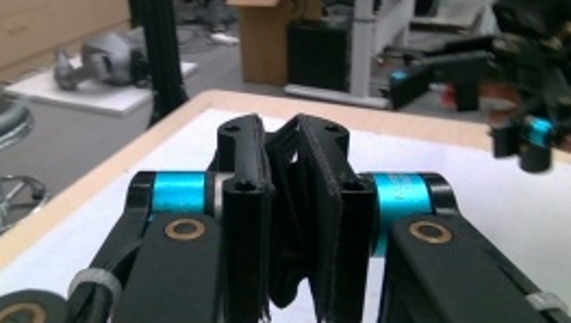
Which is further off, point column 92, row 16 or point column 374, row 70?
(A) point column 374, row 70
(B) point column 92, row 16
B
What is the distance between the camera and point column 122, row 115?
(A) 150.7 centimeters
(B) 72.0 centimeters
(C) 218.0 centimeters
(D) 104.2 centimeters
C
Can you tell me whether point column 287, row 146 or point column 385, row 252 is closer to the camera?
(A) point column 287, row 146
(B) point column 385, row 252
B
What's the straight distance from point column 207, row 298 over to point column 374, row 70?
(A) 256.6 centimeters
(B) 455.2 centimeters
A
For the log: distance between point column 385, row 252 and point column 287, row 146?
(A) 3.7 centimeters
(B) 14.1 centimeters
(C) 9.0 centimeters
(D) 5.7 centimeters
A
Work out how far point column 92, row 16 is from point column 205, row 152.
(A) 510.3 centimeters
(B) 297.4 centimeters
B
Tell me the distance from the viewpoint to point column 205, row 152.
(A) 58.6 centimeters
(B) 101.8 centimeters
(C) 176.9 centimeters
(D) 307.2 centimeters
A
